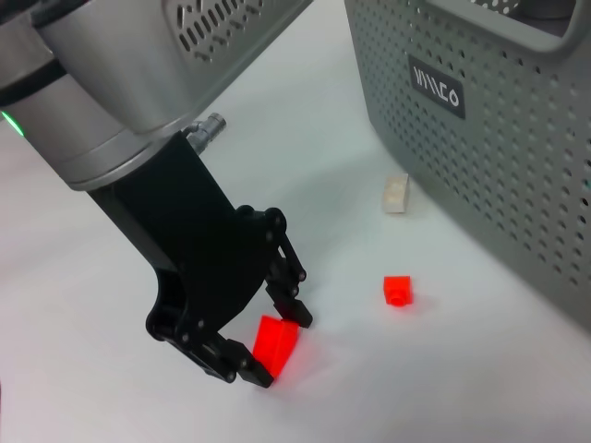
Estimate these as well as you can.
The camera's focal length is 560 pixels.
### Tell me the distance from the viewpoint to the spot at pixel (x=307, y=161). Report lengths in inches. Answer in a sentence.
The depth of the spot at pixel (x=307, y=161) is 18.5 inches.

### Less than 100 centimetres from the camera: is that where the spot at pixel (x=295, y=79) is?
yes

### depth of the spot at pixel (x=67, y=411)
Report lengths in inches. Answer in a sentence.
The spot at pixel (x=67, y=411) lies at roughly 13.6 inches from the camera.

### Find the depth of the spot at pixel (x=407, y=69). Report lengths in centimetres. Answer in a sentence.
The depth of the spot at pixel (x=407, y=69) is 33.5 centimetres.

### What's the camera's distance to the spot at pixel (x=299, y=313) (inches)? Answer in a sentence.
The spot at pixel (x=299, y=313) is at a depth of 13.1 inches.

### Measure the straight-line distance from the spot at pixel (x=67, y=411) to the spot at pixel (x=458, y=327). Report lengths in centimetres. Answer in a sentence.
A straight line from the spot at pixel (x=67, y=411) to the spot at pixel (x=458, y=327) would be 24.0 centimetres long.

